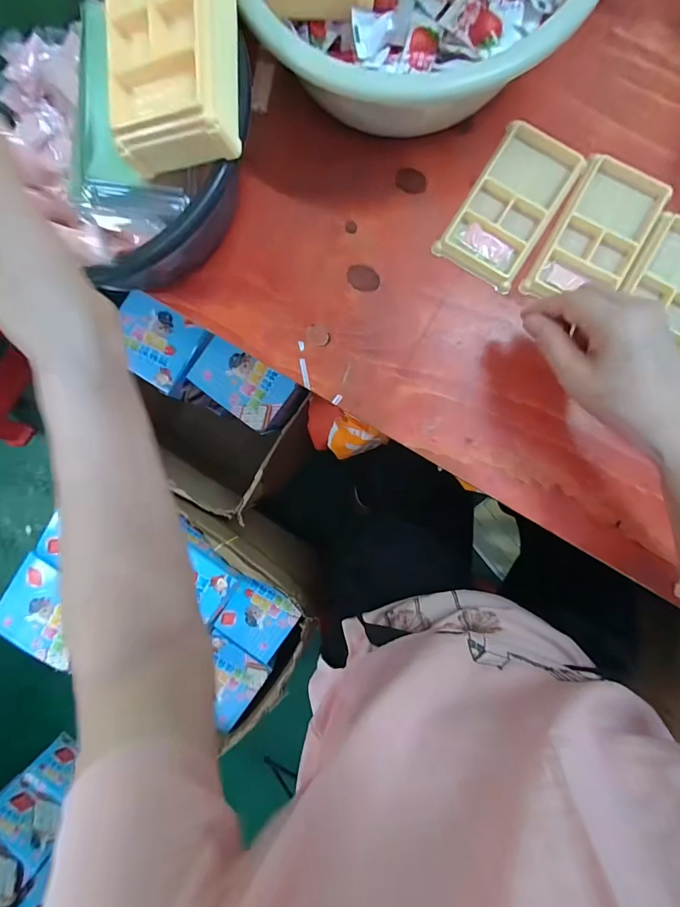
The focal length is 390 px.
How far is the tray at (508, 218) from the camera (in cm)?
35.5
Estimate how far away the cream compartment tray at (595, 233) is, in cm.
34.8
